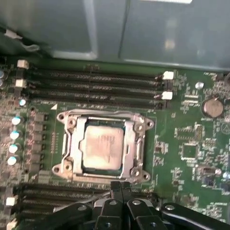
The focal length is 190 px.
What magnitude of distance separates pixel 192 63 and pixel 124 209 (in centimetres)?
15.8

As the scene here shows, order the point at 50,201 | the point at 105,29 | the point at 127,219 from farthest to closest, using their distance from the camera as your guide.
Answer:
1. the point at 50,201
2. the point at 105,29
3. the point at 127,219

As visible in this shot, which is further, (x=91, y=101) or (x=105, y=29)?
(x=91, y=101)

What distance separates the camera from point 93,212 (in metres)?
0.106

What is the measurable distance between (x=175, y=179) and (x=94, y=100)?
119 millimetres

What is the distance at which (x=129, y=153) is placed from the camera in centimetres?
19.4

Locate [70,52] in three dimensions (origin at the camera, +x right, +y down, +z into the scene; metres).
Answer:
(-0.046, -0.066, 0.200)

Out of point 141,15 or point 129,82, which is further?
point 129,82

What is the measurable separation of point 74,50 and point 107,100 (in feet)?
0.203

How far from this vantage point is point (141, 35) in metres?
0.149

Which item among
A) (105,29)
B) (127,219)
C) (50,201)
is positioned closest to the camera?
(127,219)

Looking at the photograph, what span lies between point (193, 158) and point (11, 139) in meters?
0.196

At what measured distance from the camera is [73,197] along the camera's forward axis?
0.636ft

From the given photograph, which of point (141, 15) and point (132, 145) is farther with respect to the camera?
point (132, 145)

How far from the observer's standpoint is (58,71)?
0.202 m

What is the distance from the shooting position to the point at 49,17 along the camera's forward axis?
139 mm

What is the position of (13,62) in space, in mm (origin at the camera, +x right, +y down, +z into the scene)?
(-111, -57, 203)

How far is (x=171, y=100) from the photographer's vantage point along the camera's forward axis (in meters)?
0.208

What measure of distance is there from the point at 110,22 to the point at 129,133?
10.6 centimetres

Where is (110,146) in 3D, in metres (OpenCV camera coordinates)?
(-0.004, 0.032, 0.193)

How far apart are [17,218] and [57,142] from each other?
8.5 centimetres

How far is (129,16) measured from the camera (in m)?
0.124

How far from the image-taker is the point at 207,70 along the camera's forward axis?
0.210m
